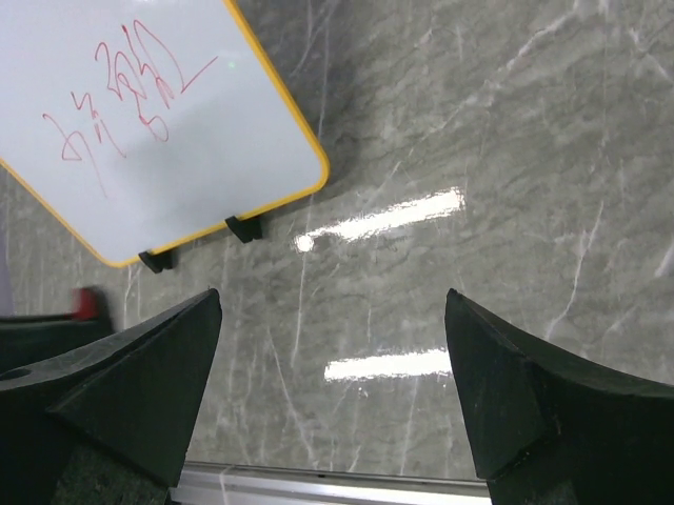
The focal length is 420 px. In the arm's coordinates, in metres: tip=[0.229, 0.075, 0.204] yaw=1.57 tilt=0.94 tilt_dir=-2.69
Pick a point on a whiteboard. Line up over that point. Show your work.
Whiteboard: at (153, 125)
Going straight down, the gripper lands at: (475, 261)
Offset right in the image ≈ -0.254 m
Offset up in the image ≈ 0.115 m
Image right, in the arm's axes = (cos(yaw), sin(yaw)) = (cos(1.57), sin(1.57)) = (0.001, 1.000)
Image up, in the arm's axes = (-sin(yaw), cos(yaw)) = (-1.000, 0.001)
Move = offset right · image right + offset up · image up = -0.254 · (0.001, 1.000) + 0.115 · (-1.000, 0.001) = (-0.115, -0.254) m
Goal = tip + move = (0.229, 0.075) + (-0.115, -0.254) = (0.114, -0.179) m
Distance to move = √((-0.115)² + (-0.254)²) = 0.279 m
Lined up already (within 0.02 m)? 0.279 ≥ 0.02, so no
